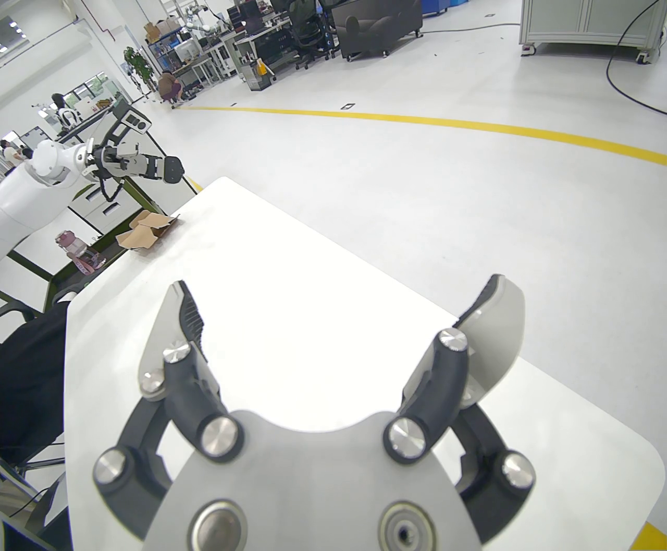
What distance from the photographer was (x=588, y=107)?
133.3 cm

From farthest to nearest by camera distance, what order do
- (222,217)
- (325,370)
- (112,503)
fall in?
1. (222,217)
2. (325,370)
3. (112,503)

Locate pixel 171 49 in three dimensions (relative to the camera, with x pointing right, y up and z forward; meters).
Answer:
(-2.245, 2.998, 3.322)

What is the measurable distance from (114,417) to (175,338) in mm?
495

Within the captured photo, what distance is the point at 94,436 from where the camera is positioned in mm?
376

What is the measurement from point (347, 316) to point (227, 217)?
43.0 cm

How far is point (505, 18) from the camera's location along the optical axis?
8.541 feet

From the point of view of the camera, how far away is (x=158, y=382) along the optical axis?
2.82 inches

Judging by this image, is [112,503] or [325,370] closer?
[112,503]

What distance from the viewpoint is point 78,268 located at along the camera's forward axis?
1.11 metres

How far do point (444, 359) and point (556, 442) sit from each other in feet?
0.85

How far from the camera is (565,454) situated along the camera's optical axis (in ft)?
0.63

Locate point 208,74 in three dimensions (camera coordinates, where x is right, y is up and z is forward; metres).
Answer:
(-1.790, 2.775, 3.580)

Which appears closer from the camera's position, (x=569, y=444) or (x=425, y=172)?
(x=569, y=444)

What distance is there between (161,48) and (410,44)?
350.5 centimetres

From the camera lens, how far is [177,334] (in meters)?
0.08

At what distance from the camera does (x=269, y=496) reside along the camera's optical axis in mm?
49
